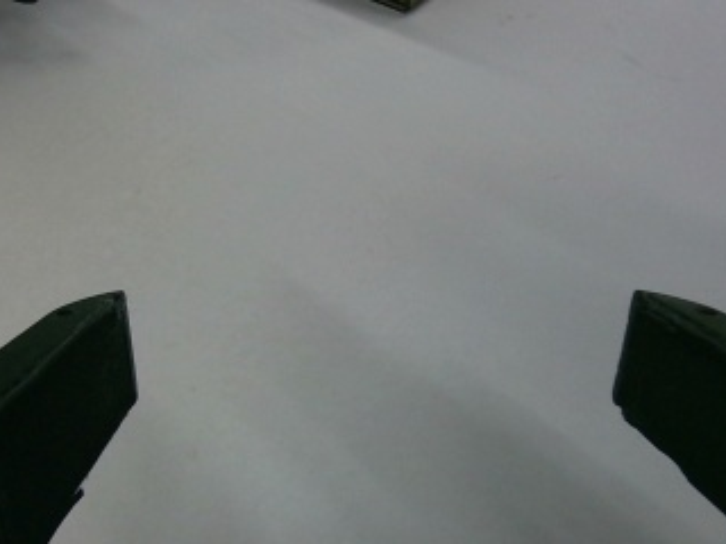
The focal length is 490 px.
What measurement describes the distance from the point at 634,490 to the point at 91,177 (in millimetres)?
213

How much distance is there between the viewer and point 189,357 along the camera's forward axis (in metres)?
0.150

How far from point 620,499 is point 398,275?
8.3cm

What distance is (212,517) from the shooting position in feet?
0.409

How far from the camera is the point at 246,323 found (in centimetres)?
15.5

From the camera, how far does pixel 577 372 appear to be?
14.1cm

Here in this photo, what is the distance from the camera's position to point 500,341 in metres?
0.147

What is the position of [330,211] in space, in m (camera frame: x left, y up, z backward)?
(0.012, 0.022, -0.178)

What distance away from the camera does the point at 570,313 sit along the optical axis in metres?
0.151

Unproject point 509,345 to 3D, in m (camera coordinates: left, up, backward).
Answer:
(-0.042, -0.021, -0.146)

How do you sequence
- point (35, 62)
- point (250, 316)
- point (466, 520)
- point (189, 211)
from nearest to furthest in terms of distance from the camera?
point (466, 520), point (250, 316), point (189, 211), point (35, 62)

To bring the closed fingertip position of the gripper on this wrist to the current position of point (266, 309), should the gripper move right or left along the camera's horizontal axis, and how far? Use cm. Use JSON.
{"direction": "left", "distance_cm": 3.2}

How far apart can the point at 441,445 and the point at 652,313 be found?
0.067m

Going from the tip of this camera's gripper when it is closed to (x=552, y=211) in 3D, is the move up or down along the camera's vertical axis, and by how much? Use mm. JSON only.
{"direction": "up", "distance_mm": 27}

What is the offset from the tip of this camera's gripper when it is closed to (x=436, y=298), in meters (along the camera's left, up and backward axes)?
(-0.022, -0.002, -0.043)

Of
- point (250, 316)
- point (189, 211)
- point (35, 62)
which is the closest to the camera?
point (250, 316)

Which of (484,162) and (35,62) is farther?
(35,62)

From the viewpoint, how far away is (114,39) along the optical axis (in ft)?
0.824

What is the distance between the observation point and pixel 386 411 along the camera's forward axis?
0.138 meters

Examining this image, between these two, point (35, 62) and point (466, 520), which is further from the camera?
point (35, 62)

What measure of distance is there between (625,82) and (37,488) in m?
0.230

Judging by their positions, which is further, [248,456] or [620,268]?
[620,268]

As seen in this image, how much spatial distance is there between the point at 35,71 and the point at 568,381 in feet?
0.922

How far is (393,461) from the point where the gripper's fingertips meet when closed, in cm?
4.7

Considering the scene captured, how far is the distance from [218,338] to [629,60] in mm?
199

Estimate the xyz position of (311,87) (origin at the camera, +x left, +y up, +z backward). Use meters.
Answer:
(0.023, 0.082, -0.216)

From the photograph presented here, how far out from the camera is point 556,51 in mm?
218
